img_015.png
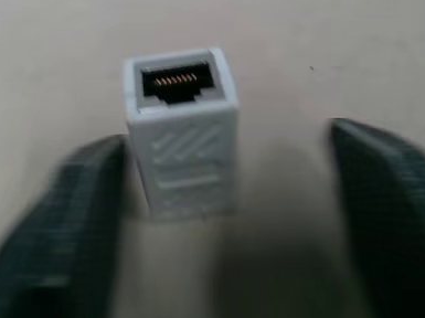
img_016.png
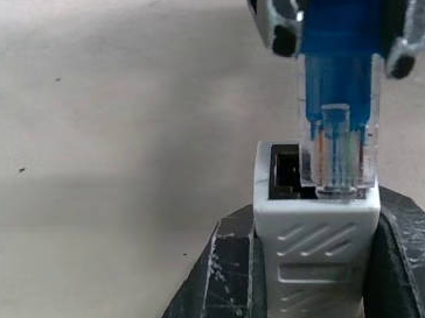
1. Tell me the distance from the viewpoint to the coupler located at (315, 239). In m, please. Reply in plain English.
About 0.079 m from the camera.
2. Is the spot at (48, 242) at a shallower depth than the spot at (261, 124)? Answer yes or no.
yes
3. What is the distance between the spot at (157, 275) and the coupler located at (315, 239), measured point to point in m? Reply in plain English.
About 0.038 m.
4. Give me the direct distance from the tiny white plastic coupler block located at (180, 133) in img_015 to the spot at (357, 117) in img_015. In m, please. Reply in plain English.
0.054 m
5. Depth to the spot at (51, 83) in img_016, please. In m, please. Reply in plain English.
Somewhere near 0.159 m.
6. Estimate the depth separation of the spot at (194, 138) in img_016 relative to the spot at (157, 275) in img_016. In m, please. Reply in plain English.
It's 0.033 m farther away.
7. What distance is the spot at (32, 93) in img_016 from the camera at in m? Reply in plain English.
It's 0.156 m away.
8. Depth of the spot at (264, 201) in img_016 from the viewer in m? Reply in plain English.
Roughly 0.077 m from the viewpoint.
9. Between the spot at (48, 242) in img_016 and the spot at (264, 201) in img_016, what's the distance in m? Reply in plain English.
0.058 m or so.
